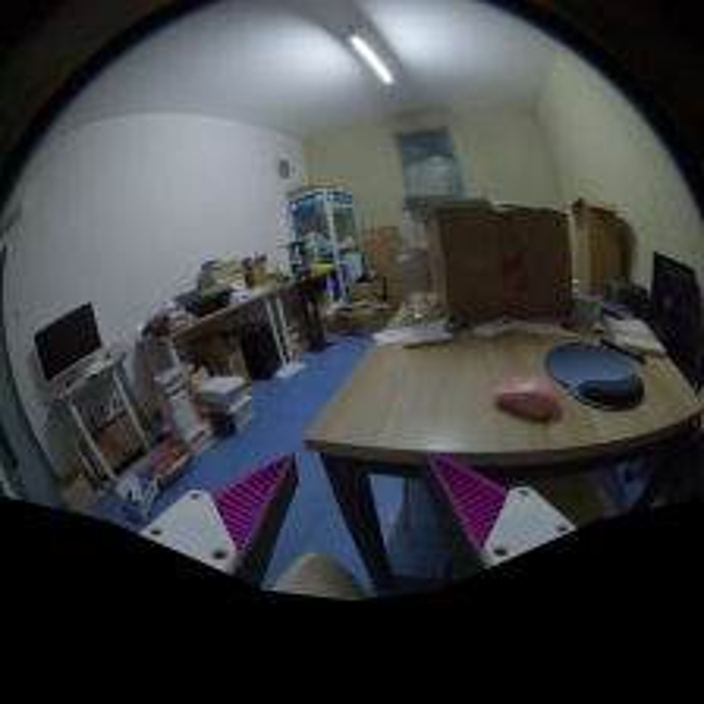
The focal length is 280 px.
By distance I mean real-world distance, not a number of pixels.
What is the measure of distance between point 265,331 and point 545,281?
2190 millimetres

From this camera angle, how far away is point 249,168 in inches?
106.46

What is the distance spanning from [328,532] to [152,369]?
5.948ft

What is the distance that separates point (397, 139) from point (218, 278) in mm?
3384

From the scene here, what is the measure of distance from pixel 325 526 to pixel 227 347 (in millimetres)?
1644

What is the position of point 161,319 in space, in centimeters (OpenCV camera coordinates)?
(-126.6, -21.4, 149.5)

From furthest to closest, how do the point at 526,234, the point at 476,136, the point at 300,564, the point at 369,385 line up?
the point at 476,136, the point at 526,234, the point at 369,385, the point at 300,564

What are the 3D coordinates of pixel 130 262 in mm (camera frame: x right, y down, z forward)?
(-1760, -704, 1534)

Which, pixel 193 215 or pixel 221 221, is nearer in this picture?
pixel 193 215

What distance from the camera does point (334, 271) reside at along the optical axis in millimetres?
3439

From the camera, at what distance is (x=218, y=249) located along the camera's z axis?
2.43m

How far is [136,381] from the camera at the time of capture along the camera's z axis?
64.01 inches

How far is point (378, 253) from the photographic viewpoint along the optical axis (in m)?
3.51

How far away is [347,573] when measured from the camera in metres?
0.36

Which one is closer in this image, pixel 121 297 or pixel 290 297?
pixel 121 297

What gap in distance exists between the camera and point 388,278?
357.4 centimetres

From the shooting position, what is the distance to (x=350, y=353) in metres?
2.64

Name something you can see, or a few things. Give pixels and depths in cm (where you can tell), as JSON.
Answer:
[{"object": "wooden table", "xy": [441, 403], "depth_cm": 39.9}, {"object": "monitor", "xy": [67, 341]}, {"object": "cardboard box", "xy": [495, 262], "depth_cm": 63.8}, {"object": "mouse", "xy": [529, 403], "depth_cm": 31.9}]
